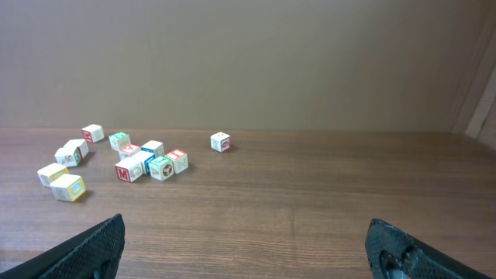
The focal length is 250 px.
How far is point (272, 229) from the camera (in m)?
0.338
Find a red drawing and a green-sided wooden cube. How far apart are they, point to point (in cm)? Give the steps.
Red drawing: at (122, 173), depth ~ 42.8 cm
Green-sided wooden cube: at (160, 163), depth ~ 42.9 cm
Gap across the image ~ 6.7 cm
Depth gap = 42.9 - 42.8 = 0.1 cm
Distance = sqrt(gap across the image**2 + depth gap**2) = sqrt(6.7**2 + 0.1**2) = 6.7 cm
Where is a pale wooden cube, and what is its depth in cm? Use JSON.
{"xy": [67, 187], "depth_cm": 37.4}
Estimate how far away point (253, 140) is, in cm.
57.8
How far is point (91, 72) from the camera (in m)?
0.585
